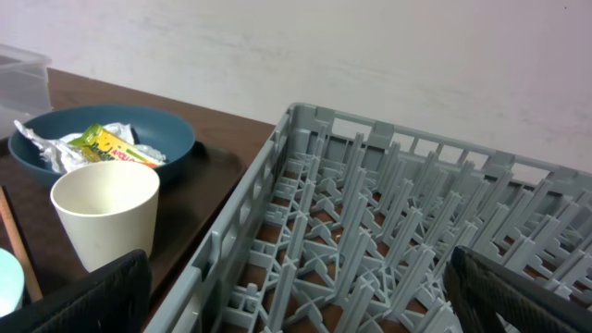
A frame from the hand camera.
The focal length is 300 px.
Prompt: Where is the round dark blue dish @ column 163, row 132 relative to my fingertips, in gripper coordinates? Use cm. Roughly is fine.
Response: left by 20 cm, down by 7 cm, forward by 37 cm

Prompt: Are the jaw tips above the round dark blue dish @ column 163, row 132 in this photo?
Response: no

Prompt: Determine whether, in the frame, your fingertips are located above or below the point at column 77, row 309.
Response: above

